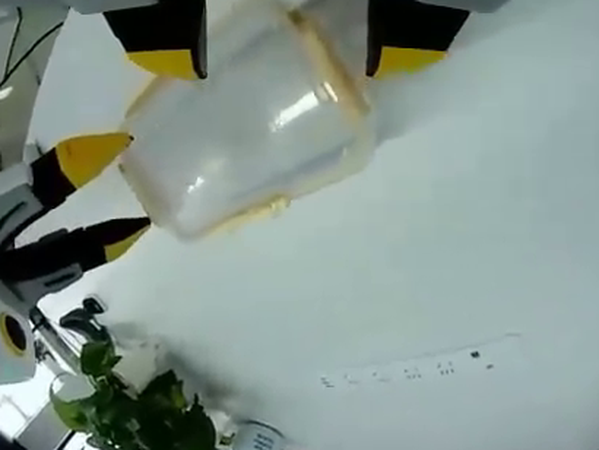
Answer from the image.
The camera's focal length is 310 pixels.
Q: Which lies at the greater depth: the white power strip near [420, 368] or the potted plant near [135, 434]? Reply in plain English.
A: The potted plant, by depth.
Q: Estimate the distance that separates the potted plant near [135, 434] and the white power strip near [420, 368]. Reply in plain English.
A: roughly 45.3 cm
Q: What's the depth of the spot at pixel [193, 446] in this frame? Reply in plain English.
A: That's 42.8 cm.
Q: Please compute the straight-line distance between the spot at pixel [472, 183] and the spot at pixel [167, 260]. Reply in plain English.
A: Around 35.8 cm.
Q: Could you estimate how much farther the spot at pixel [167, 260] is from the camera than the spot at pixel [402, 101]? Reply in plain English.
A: About 18.9 cm further away.
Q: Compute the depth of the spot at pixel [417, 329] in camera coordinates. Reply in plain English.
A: Somewhere near 28.8 cm.
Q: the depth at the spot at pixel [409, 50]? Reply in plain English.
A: 7.8 cm.
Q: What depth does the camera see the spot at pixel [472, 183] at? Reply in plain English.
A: I'd say 19.9 cm.
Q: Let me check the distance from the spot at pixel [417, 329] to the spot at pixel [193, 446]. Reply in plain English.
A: About 44.4 cm, straight-line.
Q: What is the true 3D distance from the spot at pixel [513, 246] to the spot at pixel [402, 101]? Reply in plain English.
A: I get 14.5 cm.
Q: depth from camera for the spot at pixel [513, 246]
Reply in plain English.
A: About 20.8 cm.
